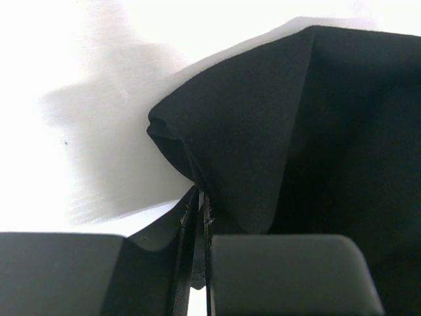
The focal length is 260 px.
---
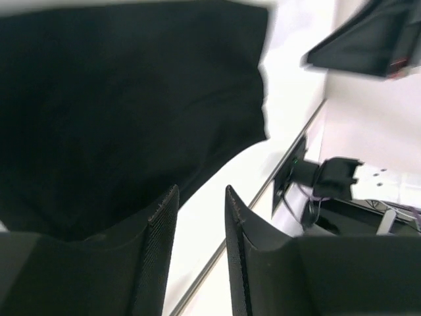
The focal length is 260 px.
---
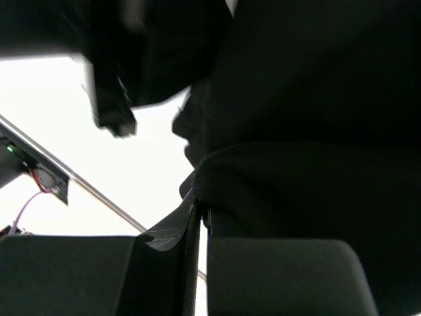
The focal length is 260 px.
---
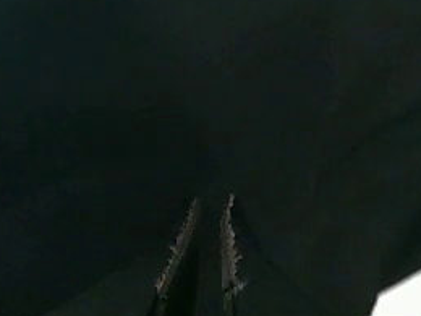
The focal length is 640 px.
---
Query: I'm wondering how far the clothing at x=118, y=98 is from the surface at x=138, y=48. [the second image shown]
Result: approx. 40 millimetres
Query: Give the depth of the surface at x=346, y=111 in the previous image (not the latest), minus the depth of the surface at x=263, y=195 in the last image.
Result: -65 millimetres
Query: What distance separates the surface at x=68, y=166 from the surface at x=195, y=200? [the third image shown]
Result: approx. 340 millimetres
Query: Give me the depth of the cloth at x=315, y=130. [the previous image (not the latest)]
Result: approx. 145 millimetres
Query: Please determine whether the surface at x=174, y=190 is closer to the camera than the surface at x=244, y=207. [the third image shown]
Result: no
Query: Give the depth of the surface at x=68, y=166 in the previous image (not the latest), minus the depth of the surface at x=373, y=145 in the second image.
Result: -384 millimetres
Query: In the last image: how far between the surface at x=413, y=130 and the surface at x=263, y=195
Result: approx. 67 millimetres
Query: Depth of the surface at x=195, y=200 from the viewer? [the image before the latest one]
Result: approx. 117 millimetres
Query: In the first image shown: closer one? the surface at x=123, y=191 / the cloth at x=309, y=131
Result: the surface at x=123, y=191
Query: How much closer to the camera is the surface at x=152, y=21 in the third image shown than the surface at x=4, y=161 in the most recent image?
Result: 66 millimetres
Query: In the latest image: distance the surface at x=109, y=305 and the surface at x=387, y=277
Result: approx. 187 millimetres
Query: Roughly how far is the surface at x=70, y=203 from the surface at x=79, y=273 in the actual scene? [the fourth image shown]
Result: approx. 22 millimetres
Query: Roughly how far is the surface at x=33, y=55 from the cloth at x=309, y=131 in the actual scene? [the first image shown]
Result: approx. 136 millimetres
